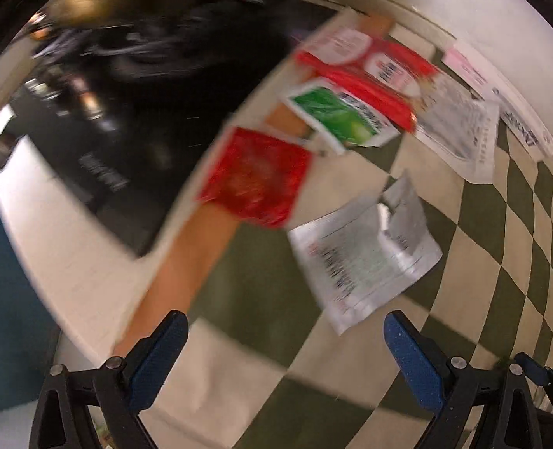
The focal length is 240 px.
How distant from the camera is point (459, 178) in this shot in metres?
0.172

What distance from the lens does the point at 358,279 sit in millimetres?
142

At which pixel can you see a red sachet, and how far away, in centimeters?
(256, 176), 15.8 centimeters

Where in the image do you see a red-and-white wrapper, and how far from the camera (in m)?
(372, 72), 0.198 m

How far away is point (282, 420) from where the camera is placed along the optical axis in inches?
4.59

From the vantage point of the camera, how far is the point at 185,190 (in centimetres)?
15.5

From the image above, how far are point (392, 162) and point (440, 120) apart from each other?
99 mm

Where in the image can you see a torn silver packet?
[365,258]

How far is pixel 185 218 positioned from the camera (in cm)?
15.0

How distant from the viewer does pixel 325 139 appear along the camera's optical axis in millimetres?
170

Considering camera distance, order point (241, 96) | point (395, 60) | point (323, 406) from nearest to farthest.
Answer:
point (323, 406) < point (241, 96) < point (395, 60)

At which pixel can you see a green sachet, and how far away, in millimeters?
[341,116], 177 millimeters

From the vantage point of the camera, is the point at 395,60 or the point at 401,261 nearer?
the point at 401,261

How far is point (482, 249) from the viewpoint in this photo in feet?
0.506

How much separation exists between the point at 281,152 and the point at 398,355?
14.5 cm

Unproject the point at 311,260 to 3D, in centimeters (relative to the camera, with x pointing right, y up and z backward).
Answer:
(2.2, -2.2, -14.4)

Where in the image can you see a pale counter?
[61, 250]

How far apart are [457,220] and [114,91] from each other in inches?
14.25

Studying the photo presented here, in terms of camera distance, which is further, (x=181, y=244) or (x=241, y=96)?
(x=241, y=96)

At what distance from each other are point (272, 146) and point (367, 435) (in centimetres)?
22.6

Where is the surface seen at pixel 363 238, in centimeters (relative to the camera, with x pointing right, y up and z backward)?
(5.8, -0.9, -15.1)

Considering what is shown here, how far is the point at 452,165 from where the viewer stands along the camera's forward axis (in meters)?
0.174
